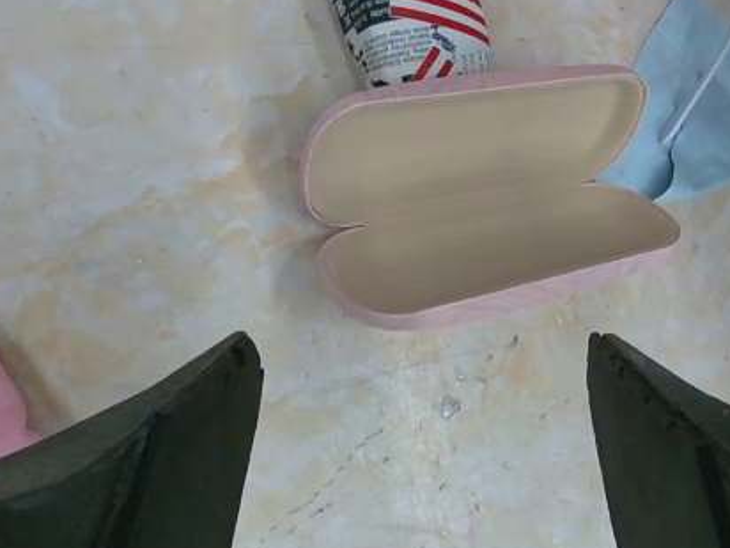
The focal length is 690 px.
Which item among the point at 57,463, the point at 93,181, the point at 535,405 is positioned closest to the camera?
the point at 57,463

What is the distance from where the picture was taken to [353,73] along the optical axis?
301mm

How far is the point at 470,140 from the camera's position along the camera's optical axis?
305 mm

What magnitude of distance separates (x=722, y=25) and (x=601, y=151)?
4.97 inches

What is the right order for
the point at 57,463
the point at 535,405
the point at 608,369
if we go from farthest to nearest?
1. the point at 535,405
2. the point at 608,369
3. the point at 57,463

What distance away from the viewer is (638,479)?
0.365ft

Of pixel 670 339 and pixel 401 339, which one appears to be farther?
pixel 670 339

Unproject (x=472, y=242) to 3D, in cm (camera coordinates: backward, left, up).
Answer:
(-31.0, -4.9, 1.4)

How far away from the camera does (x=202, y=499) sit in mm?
115

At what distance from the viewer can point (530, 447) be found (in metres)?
0.312

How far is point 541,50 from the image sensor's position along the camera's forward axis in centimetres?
33.3

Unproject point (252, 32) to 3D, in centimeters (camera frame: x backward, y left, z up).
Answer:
(-28.8, 4.6, 10.0)

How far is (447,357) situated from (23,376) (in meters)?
0.164

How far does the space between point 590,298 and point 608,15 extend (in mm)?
149

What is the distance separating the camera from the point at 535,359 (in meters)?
0.317

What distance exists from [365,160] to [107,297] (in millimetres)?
113

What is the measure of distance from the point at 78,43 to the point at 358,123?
0.360ft

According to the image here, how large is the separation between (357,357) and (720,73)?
261 mm

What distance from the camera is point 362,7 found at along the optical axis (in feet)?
0.884

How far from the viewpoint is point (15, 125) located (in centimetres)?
25.8

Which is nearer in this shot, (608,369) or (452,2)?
(608,369)

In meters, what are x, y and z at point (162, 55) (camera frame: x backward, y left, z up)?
(-0.276, 0.079, 0.086)

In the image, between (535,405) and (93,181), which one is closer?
(93,181)
